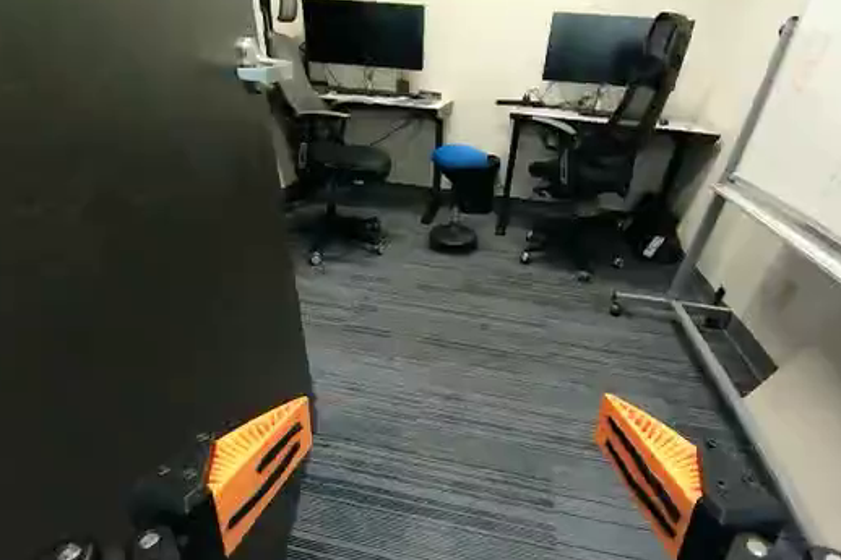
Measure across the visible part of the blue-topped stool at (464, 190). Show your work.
Actual size ≈ 61.2 cm
Endpoints: (462, 252), (466, 145)
Size in pixels = √((466 - 462)² + (252 - 145)²) = 107 px
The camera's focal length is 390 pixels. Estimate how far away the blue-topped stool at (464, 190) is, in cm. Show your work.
Distance from the camera = focal length × actual size / size in pixels = 390 × 61.2 / 107 = 223.1 cm
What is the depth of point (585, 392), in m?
1.49
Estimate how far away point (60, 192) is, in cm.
32.1
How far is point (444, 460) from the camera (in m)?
1.20
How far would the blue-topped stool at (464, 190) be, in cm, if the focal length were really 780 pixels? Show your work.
Distance from the camera = focal length × actual size / size in pixels = 780 × 61.2 / 107 = 446.1 cm
